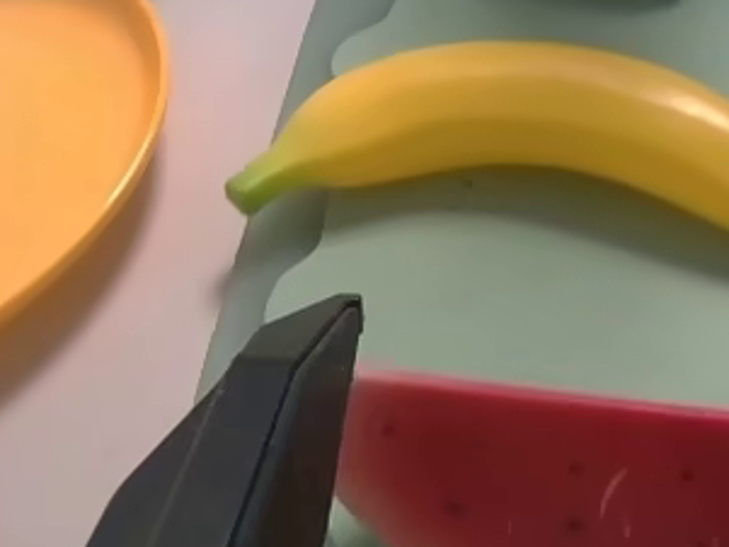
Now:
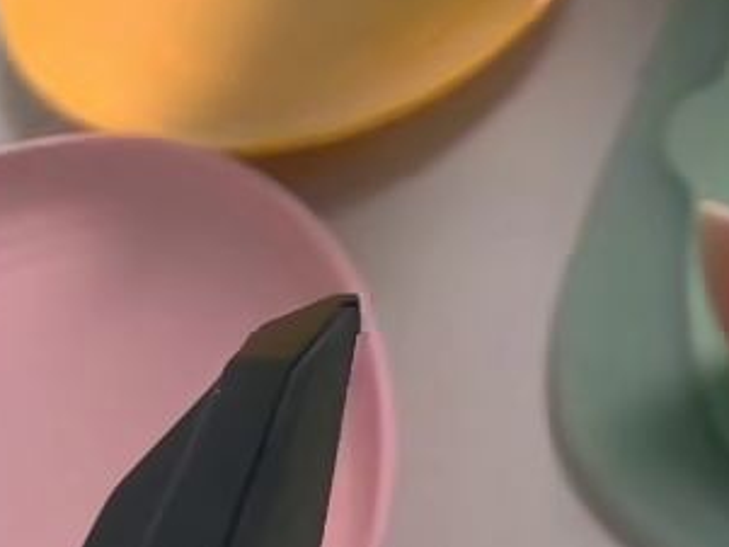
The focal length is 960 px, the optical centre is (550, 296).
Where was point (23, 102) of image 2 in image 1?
out of view
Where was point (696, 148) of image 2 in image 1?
hidden
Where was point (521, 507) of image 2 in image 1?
out of view
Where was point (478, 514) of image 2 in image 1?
out of view
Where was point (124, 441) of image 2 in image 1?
out of view
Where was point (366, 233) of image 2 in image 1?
out of view
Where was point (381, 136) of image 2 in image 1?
out of view
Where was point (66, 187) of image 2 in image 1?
out of view
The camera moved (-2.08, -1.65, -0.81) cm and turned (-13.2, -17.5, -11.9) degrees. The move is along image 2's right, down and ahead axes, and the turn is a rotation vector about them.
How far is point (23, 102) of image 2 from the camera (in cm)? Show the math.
In image 1: out of view, so can't triangulate
Depth by eye ≈ 31.6 cm
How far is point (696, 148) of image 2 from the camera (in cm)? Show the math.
In image 1: hidden, so can't triangulate
Depth by eye ≈ 26.3 cm
